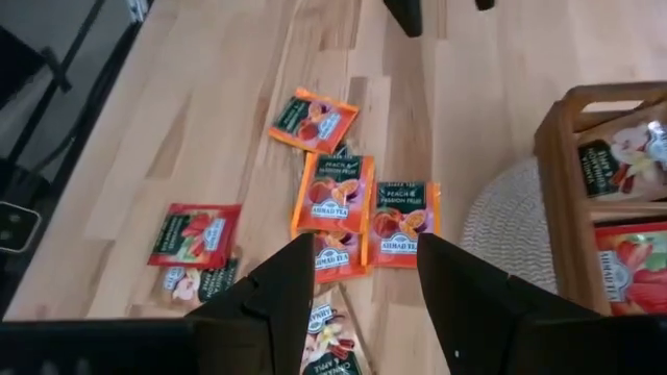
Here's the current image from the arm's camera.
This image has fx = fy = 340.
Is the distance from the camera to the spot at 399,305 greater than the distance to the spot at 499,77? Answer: no
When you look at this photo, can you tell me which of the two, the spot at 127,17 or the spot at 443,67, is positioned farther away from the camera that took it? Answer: the spot at 127,17
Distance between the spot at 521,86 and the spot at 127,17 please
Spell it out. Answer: twenty-one inches
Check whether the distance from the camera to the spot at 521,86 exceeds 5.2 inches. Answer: yes
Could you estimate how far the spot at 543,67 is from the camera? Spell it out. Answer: thirteen inches
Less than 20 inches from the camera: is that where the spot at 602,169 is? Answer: yes
